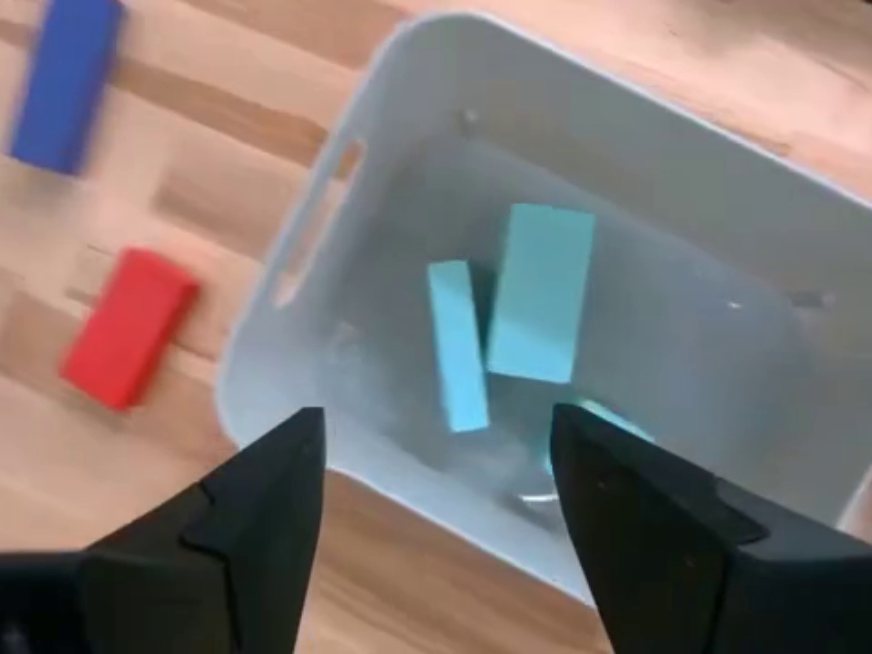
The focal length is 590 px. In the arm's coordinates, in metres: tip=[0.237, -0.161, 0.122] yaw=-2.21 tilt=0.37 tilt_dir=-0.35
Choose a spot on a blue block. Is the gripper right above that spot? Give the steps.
Blue block: at (73, 53)
Going straight down, the gripper lands at: (452, 380)
Offset right in the picture ≈ -0.152 m
Offset up in the picture ≈ 0.130 m
Picture right, in the arm's axes = (cos(yaw), sin(yaw)) = (cos(-2.21), sin(-2.21)) = (-0.597, -0.803)
Picture up, in the arm's axes = (-sin(yaw), cos(yaw)) = (0.803, -0.597)
Move = offset right * picture right + offset up * picture up = -0.152 * (-0.597, -0.803) + 0.130 * (0.803, -0.597) = (0.195, 0.044) m
New position = tip + move = (0.237, -0.161) + (0.195, 0.044) = (0.432, -0.117) m
Length of the move = sqrt(0.195^2 + 0.044^2) = 0.200 m
Lined up (within 0.02 m)? 0.200 >= 0.02, so no
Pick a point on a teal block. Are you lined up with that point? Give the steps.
Teal block: at (542, 289)
Going straight down, the gripper lands at: (452, 380)
Offset right in the picture ≈ 0.031 m
Offset up in the picture ≈ 0.032 m
Picture right, in the arm's axes = (cos(yaw), sin(yaw)) = (cos(-2.21), sin(-2.21)) = (-0.597, -0.803)
Picture up, in the arm's axes = (-sin(yaw), cos(yaw)) = (0.803, -0.597)
Move = offset right * picture right + offset up * picture up = 0.031 * (-0.597, -0.803) + 0.032 * (0.803, -0.597) = (0.007, -0.044) m
New position = tip + move = (0.237, -0.161) + (0.007, -0.044) = (0.244, -0.205) m
Length of the move = sqrt(0.007^2 + (-0.044)^2) = 0.045 m
Lined up (within 0.02 m)? 0.045 >= 0.02, so no
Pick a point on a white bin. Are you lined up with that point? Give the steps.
White bin: at (771, 333)
Going straight down, the gripper lands at: (452, 380)
Offset right in the picture ≈ 0.126 m
Offset up in the picture ≈ 0.015 m
Picture right, in the arm's axes = (cos(yaw), sin(yaw)) = (cos(-2.21), sin(-2.21)) = (-0.597, -0.803)
Picture up, in the arm's axes = (-sin(yaw), cos(yaw)) = (0.803, -0.597)
Move = offset right * picture right + offset up * picture up = 0.126 * (-0.597, -0.803) + 0.015 * (0.803, -0.597) = (-0.063, -0.110) m
New position = tip + move = (0.237, -0.161) + (-0.063, -0.110) = (0.174, -0.271) m
Length of the move = sqrt((-0.063)^2 + (-0.110)^2) = 0.127 m
Lined up (within 0.02 m)? 0.127 >= 0.02, so no
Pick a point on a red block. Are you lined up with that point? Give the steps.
Red block: at (149, 291)
Going straight down, the gripper lands at: (452, 380)
Offset right in the picture ≈ -0.120 m
Offset up in the picture ≈ 0.033 m
Picture right, in the arm's axes = (cos(yaw), sin(yaw)) = (cos(-2.21), sin(-2.21)) = (-0.597, -0.803)
Picture up, in the arm's axes = (-sin(yaw), cos(yaw)) = (0.803, -0.597)
Move = offset right * picture right + offset up * picture up = -0.120 * (-0.597, -0.803) + 0.033 * (0.803, -0.597) = (0.098, 0.077) m
New position = tip + move = (0.237, -0.161) + (0.098, 0.077) = (0.335, -0.084) m
Length of the move = sqrt(0.098^2 + 0.077^2) = 0.125 m
Lined up (within 0.02 m)? 0.125 >= 0.02, so no
